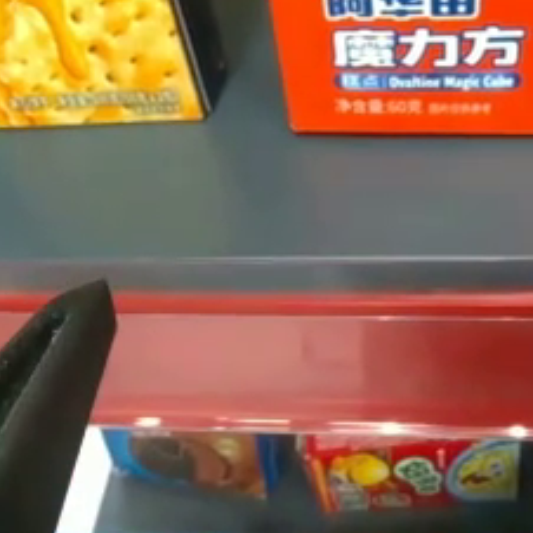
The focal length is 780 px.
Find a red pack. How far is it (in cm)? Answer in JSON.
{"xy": [378, 472], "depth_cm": 54.5}
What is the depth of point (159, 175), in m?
0.223
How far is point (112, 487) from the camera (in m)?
0.602
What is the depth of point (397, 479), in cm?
55.1
